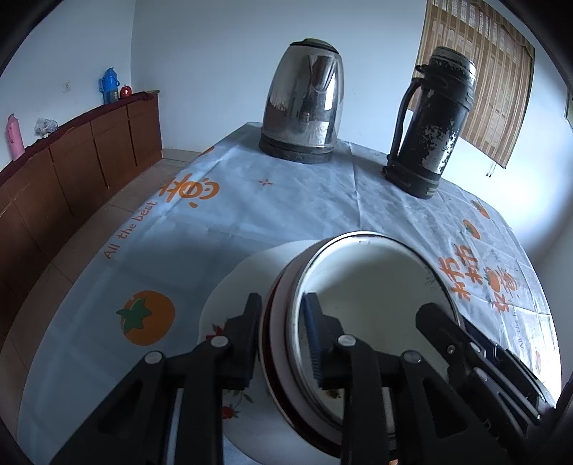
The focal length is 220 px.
What is the direct line distance between the white flowered plate seen at 229,297 and the steel kettle seen at 304,104? I need it in centimeters.
35.3 centimeters

Check if the surface at 422,313 is closer to camera than the white flowered plate seen at 229,297. Reply YES or NO.
YES

How far does the steel kettle seen at 304,104 lie from the point of view of this shot? I need it in centimeters.
33.2 centimeters

If you measured from the camera, would the white enamel bowl seen at 369,286 or the worn black flask seen at 437,122 be closer?
The white enamel bowl

Is the surface at 359,70 nearer to the point the photo was taken from than the surface at 435,296? Reply YES or NO.
NO

How far does the camera sit from the surface at 96,265? I need it in centimeters.
17.6 centimeters

Looking at this photo, what's the depth of the surface at 132,332? I need it in centimeters.
14.3 centimeters

